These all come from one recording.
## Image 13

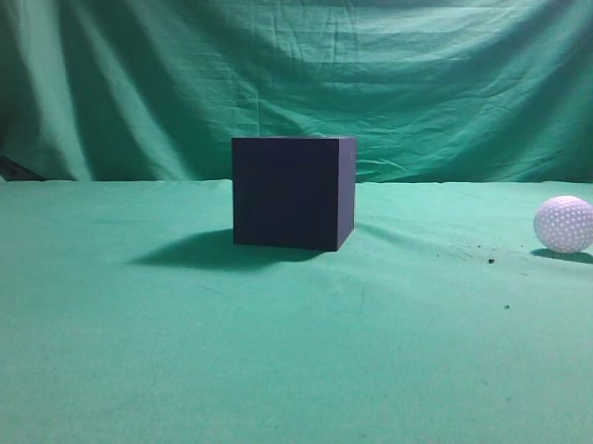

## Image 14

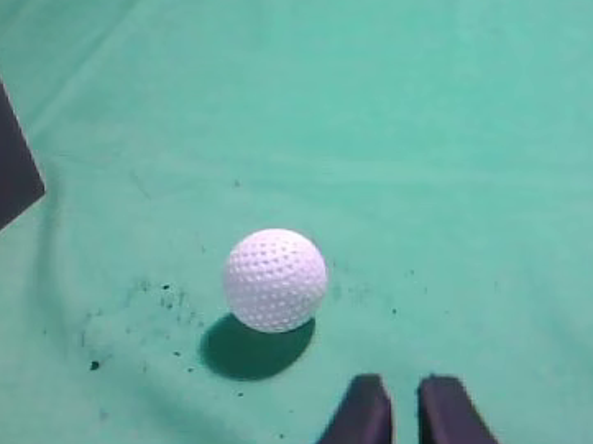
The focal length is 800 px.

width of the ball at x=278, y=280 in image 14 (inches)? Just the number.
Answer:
1.5
